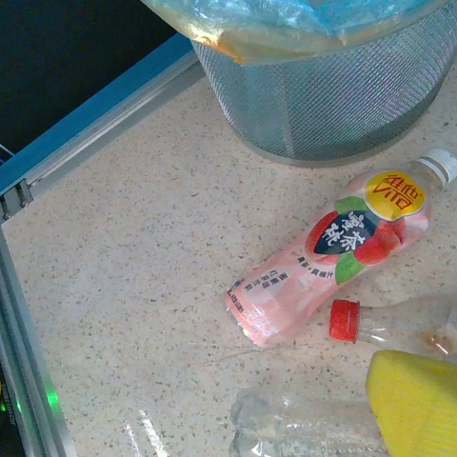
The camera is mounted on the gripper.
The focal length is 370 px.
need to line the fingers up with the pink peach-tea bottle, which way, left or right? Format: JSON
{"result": "right"}
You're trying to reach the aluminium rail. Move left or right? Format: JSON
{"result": "left"}
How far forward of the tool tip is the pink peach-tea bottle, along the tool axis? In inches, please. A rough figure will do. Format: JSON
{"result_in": 7}
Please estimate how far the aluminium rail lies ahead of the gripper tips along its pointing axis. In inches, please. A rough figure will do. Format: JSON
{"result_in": 12}
